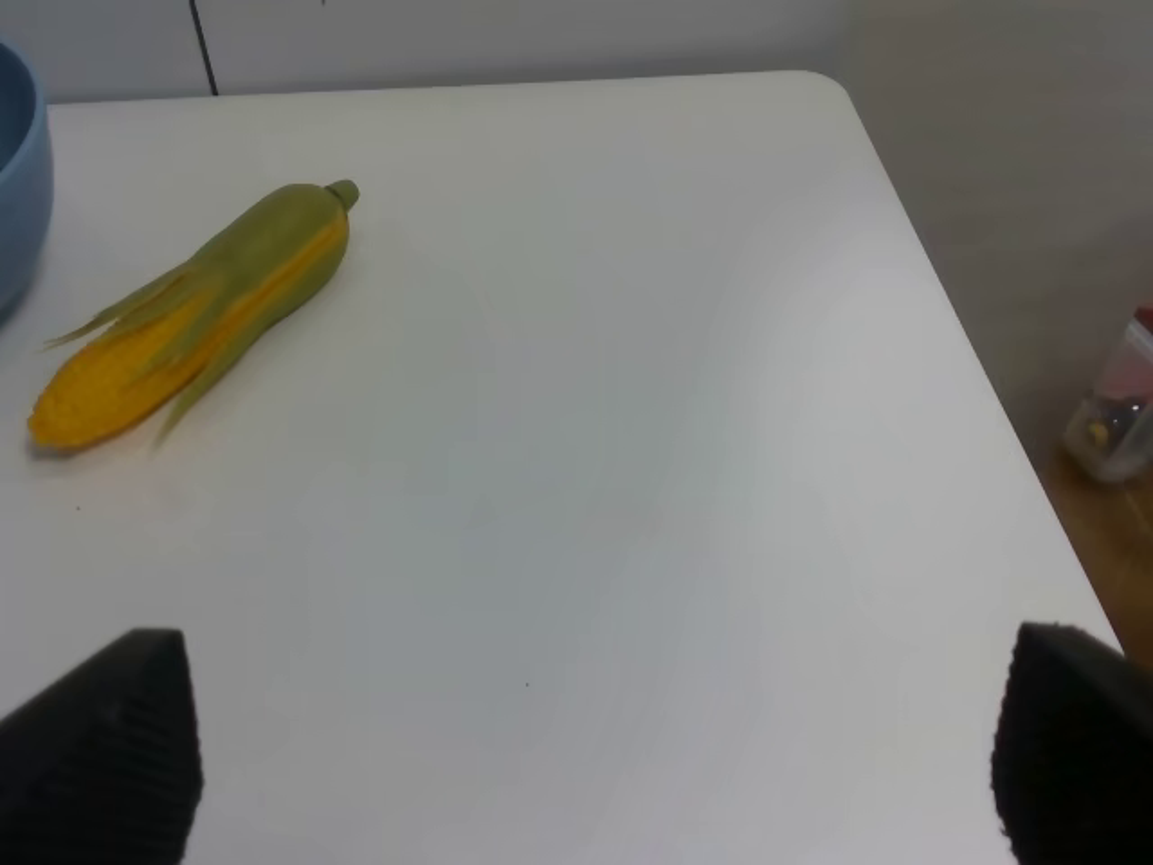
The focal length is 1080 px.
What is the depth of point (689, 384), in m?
0.520
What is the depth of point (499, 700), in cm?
40.9
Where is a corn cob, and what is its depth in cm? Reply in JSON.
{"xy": [177, 334], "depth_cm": 48.0}
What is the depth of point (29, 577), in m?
0.443
